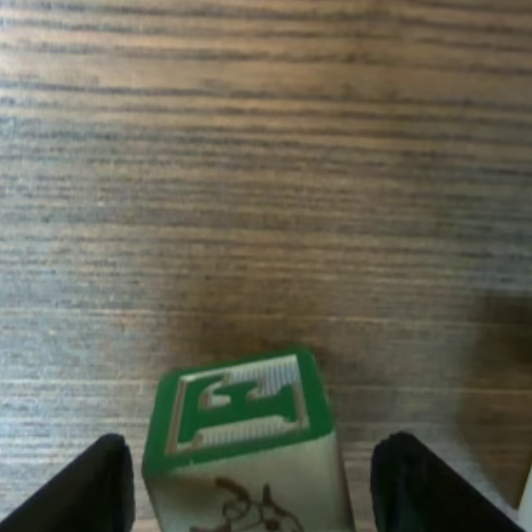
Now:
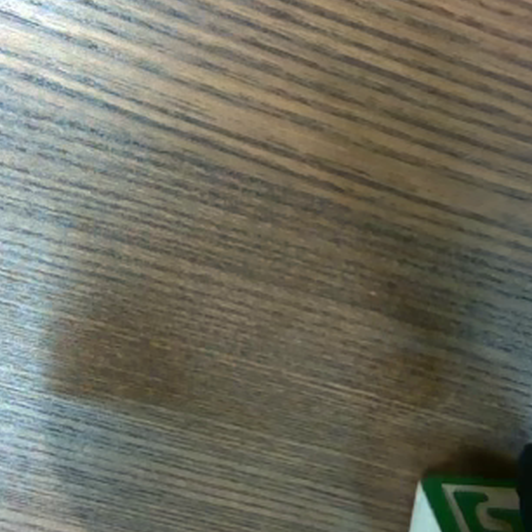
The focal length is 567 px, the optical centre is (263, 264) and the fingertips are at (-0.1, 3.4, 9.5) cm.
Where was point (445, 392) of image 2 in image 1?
[220, 289]
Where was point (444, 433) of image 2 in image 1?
[238, 334]
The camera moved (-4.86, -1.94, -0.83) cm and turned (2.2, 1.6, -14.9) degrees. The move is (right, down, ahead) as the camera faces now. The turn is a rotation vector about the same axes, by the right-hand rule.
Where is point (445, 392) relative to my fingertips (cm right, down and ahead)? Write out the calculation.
Match in image 1: (220, 289)
Lens distortion: small
Without the rotation = (220, 289) rotated by (-2.2, -1.6, 14.9) degrees = (196, 297)
Disparity in x = 196 - 445 = -249 px
Pixels from centre = 196 - 263 = -67 px
Depth = (focal length × move right - pixels from centre × move ahead) / disparity = (567 × (-4.86) - (-67) × (-0.83)) / (-249) = (-2755.62 - 55.61) / (-249) = -2811.23 / (-249) = 11.3 cm
Right of the camera = (x - centre x) × depth / focal length = (445 - 263) × 11.3 / 567 = 3.6 cm
Down from the camera = (y - centre y) × depth / focal length = (392 - 264) × 11.3 / 567 = 2.6 cm
Offset = (right, down, depth) - fingertips = (3.6, 2.6, 11.3) - (-0.1, 3.4, 9.5) = (3.7, -0.8, 1.8) cm
Between the fingers? no
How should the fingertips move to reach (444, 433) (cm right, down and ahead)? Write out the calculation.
Match in image 1: (238, 334)
Lens distortion: small
Without the rotation = (238, 334) rotated by (-2.2, -1.6, 14.9) degrees = (202, 345)
Disparity in x = 202 - 444 = -242 px
Pixels from centre = 202 - 263 = -61 px
Depth = (focal length × move right - pixels from centre × move ahead) / disparity = (567 × (-4.86) - (-61) × (-0.83)) / (-242) = (-2755.62 - 50.63) / (-242) = -2806.25 / (-242) = 11.6 cm
Right of the camera = (x - centre x) × depth / focal length = (444 - 263) × 11.6 / 567 = 3.7 cm
Down from the camera = (y - centre y) × depth / focal length = (433 - 264) × 11.6 / 567 = 3.5 cm
Offset = (right, down, depth) - fingertips = (3.7, 3.5, 11.6) - (-0.1, 3.4, 9.5) = (3.8, 0.1, 2.1) cm
Between the fingers? no
